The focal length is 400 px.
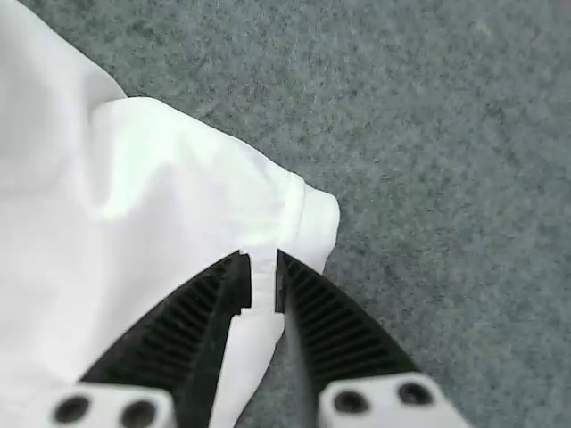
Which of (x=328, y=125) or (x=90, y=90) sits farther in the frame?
(x=328, y=125)

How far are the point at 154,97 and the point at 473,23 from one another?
0.689 feet

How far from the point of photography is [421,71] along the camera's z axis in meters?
0.25

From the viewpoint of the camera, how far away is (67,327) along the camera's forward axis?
0.602 ft

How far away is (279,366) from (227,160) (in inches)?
4.33

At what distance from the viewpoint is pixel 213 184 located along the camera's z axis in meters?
0.20

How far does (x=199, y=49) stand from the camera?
0.21m

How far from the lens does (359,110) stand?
0.24 metres

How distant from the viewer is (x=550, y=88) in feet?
0.92

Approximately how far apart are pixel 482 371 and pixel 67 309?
0.767 feet

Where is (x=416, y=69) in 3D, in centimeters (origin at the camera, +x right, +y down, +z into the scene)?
(8.4, -8.6, 25.1)

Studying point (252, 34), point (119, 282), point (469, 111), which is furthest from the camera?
point (469, 111)

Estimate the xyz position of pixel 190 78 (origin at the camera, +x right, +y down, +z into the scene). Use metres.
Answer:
(-0.046, -0.067, 0.210)

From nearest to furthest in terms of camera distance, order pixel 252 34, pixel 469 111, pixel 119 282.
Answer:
pixel 119 282 → pixel 252 34 → pixel 469 111

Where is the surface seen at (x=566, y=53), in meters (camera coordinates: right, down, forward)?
(0.205, -0.111, 0.288)

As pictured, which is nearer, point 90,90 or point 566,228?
point 90,90

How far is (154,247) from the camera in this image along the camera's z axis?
19.6 cm

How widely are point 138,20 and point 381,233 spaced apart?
0.17m

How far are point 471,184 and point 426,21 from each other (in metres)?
0.11

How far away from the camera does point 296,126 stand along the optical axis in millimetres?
225

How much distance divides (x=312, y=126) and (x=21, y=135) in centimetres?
14.2

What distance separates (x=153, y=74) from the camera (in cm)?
20.5

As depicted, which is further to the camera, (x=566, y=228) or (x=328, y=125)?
(x=566, y=228)
